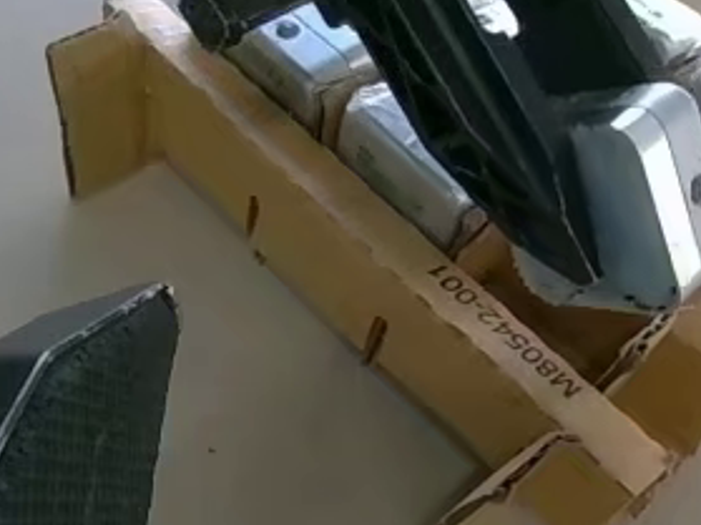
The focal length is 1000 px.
**distance from the surface at (x=664, y=388) to the cardboard divider tray located at (x=403, y=312)?
A. 0.045 m B. 0.065 m**
B

**Which is nearer to us in this shot, the surface at (x=443, y=84) or the surface at (x=664, y=388)?
A. the surface at (x=443, y=84) B. the surface at (x=664, y=388)**
A

**From the camera's point of view, which is nearer: the surface at (x=526, y=141) or the cardboard divider tray located at (x=403, y=312)?
A. the cardboard divider tray located at (x=403, y=312) B. the surface at (x=526, y=141)**
B

**How far is the surface at (x=23, y=395) from where the picture was taken?
A. 0.072 m B. 0.034 m**
A

**please estimate depth for the surface at (x=548, y=465)
A. 0.217 m B. 0.045 m C. 0.099 m D. 0.021 m**
A

**What's the straight distance from the surface at (x=23, y=395) over to the surface at (x=443, y=84)?
A. 0.190 m B. 0.287 m C. 0.126 m**
C

**Please compute the straight-line distance between the surface at (x=481, y=453) and the surface at (x=571, y=518).
A. 0.111 m B. 0.043 m C. 0.027 m D. 0.069 m**
C

**Depth to the surface at (x=481, y=453), please.
A. 0.137 m B. 0.237 m C. 0.413 m**
B

